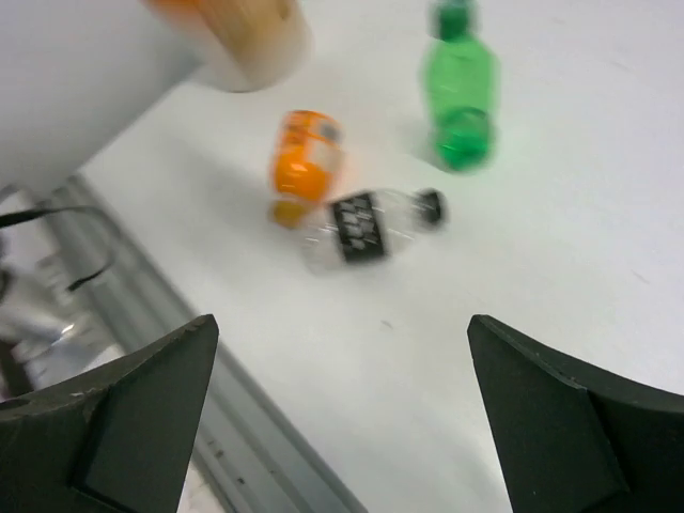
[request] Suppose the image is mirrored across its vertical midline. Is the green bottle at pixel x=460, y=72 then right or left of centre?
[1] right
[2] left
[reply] [2]
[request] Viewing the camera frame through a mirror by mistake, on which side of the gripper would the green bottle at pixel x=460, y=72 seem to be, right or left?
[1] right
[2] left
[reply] [2]
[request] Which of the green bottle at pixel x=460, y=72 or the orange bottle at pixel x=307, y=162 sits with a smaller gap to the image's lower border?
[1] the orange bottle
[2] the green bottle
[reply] [1]
